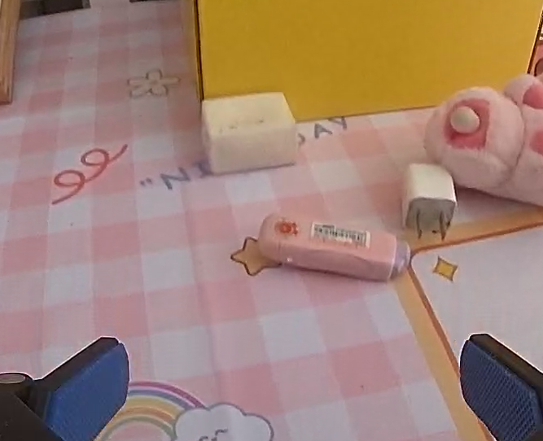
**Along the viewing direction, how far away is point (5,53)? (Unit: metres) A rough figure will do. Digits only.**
0.41

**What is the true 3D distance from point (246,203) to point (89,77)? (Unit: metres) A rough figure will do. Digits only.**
0.19

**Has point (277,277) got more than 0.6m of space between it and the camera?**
no

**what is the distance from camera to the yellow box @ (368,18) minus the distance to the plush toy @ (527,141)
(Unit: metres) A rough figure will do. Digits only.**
0.05

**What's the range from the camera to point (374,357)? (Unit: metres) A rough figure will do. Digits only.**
0.27

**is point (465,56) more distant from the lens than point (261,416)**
yes

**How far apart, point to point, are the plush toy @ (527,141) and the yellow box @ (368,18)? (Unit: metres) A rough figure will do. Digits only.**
0.12

